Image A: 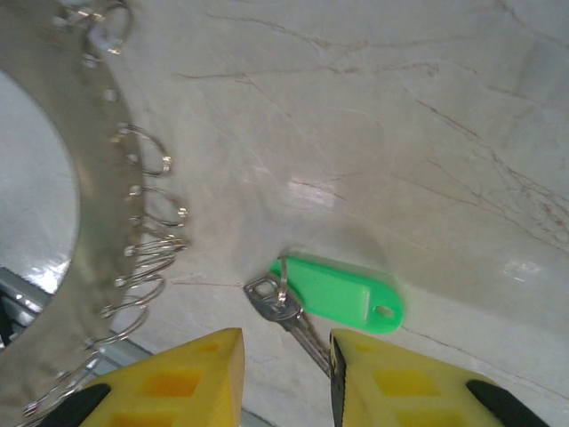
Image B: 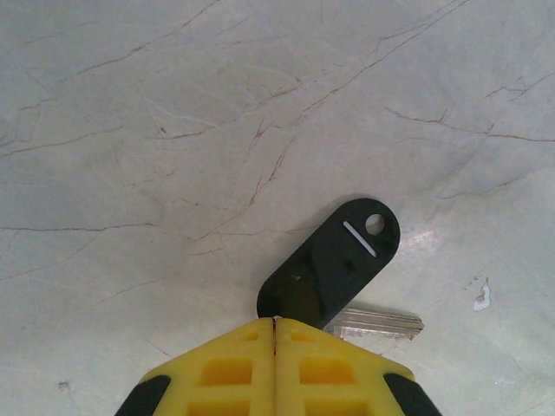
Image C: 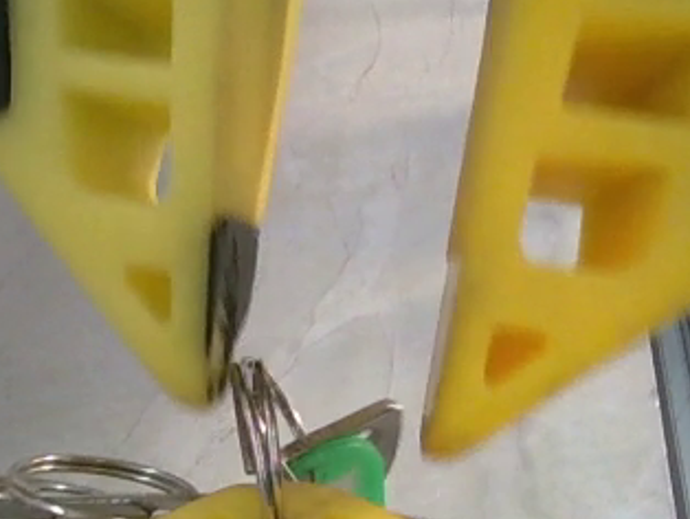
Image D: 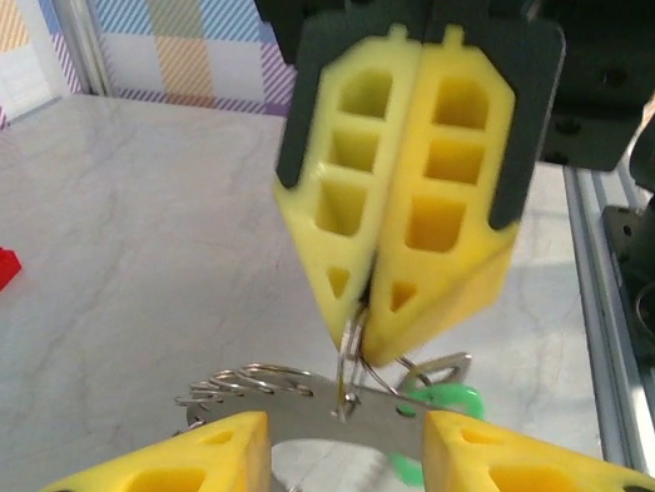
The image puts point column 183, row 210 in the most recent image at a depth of 49.2 cm.
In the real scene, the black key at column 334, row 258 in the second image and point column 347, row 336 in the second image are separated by 3.0 cm, point to point.
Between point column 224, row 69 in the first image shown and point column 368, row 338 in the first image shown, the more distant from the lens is point column 224, row 69 in the first image shown.
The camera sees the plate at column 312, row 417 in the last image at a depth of 10.7 cm.
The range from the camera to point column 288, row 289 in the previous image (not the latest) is 33.3 cm.
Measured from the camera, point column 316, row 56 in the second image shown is 8.6 cm away.
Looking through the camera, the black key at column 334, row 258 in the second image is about 9.8 cm away.
